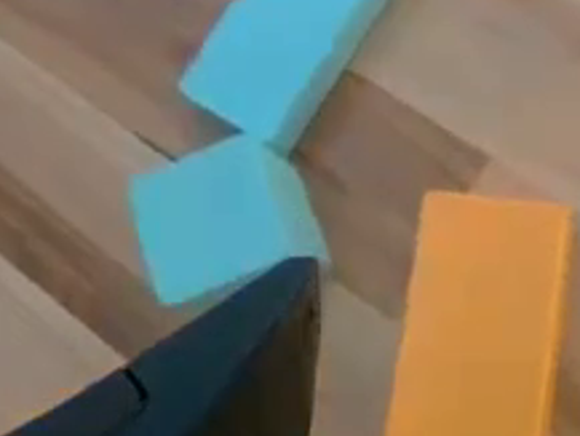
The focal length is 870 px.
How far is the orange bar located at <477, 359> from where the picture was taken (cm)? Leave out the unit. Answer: 16.3
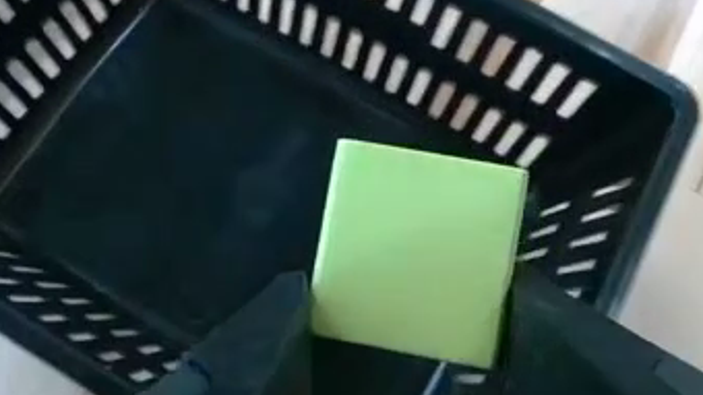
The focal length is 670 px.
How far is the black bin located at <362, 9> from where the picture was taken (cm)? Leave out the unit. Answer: 16.3
